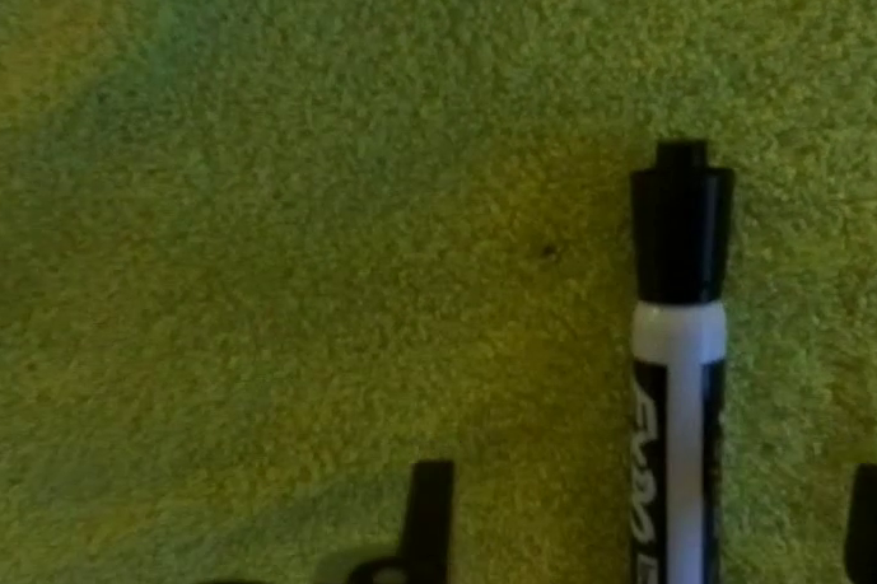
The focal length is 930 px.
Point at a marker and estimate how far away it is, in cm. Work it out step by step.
Position in the image: (684, 485)
Opposite edges: (634, 425), (719, 427)
Span in pixels = sqrt((719 - 634)^2 + (427 - 425)^2) = 85 px
Physical span ≈ 1.6 cm
Distance = focal length * physical span / span in pixels = 930 * 1.6 / 85 = 17.5 cm
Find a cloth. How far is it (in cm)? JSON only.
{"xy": [238, 232], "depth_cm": 19.2}
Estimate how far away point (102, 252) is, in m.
0.198
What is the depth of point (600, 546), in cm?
20.0
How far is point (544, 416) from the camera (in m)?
0.193
